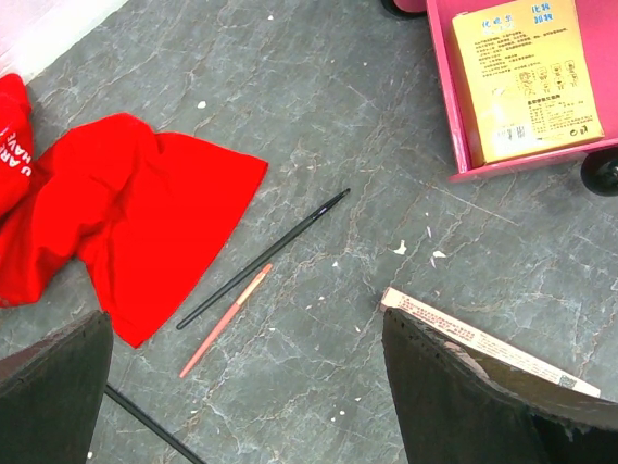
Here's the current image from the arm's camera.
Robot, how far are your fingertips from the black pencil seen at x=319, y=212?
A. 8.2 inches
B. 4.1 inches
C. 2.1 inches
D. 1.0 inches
A. 8.2 inches
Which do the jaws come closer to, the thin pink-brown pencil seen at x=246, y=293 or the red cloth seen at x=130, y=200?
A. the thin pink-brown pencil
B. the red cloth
A. the thin pink-brown pencil
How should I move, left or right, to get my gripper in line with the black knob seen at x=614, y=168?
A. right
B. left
A. right
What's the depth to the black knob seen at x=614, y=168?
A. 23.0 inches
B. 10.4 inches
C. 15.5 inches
B. 10.4 inches
